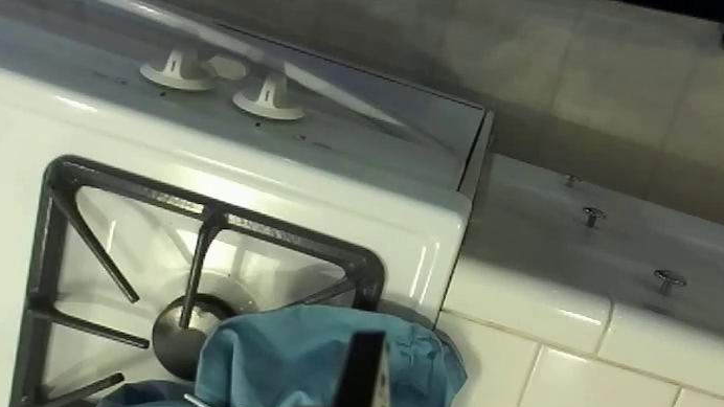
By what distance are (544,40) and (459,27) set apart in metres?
0.17

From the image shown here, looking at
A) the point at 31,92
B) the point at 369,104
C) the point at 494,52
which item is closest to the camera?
the point at 31,92

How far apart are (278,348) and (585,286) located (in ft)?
0.77

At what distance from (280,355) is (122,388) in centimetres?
11.6

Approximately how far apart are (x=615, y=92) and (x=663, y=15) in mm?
168

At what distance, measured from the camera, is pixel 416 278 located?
571 mm

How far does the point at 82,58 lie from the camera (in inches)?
25.92

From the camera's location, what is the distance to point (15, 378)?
647mm

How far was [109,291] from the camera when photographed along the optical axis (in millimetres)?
627

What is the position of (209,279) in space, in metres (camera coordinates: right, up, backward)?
(-0.115, -0.059, -0.604)

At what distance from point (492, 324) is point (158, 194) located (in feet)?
0.88

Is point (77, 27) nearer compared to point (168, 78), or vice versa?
point (168, 78)

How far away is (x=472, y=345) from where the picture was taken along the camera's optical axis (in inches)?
22.63

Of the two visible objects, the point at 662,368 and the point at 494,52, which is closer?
the point at 662,368

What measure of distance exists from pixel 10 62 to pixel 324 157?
0.794ft

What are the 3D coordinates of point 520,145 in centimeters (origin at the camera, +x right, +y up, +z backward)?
(32.6, 11.9, -156.5)

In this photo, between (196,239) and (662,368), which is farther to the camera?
(196,239)

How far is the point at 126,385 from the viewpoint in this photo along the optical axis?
0.58 meters

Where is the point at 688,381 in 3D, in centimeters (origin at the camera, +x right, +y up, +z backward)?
(24.5, -13.3, -54.5)

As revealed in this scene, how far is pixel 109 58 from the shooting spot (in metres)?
0.67

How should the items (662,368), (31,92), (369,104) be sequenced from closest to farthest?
(662,368) → (31,92) → (369,104)

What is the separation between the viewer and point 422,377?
57.1 centimetres

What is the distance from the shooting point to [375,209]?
566mm
